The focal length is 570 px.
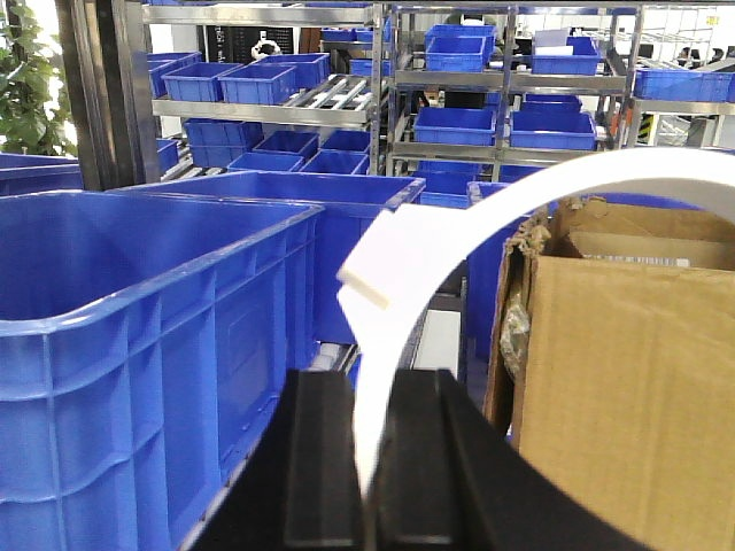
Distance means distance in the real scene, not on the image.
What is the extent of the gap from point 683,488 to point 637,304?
0.100 metres

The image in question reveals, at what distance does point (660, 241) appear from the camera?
21.86 inches

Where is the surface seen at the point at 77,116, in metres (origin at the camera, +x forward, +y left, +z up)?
(0.838, 0.416, 0.203)

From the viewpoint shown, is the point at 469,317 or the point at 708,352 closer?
the point at 708,352

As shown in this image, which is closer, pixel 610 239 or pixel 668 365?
pixel 668 365

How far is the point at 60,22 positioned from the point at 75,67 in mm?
60

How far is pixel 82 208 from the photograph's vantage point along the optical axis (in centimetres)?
65.1

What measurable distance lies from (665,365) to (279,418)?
0.258m

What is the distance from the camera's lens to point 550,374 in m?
0.308

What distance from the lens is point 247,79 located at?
2.612 m

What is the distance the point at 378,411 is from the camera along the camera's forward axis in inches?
3.85

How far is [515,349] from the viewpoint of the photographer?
12.47 inches

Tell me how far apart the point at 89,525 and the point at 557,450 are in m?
0.238

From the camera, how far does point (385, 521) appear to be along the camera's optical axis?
7.7 cm

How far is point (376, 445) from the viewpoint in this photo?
0.311 ft

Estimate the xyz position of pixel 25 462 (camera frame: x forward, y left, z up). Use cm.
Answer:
(24.6, 14.4, -8.7)

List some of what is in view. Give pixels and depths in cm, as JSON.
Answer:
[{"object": "deep blue bin", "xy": [138, 297], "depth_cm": 27.3}, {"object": "cardboard box", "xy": [620, 379], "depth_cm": 29.9}]
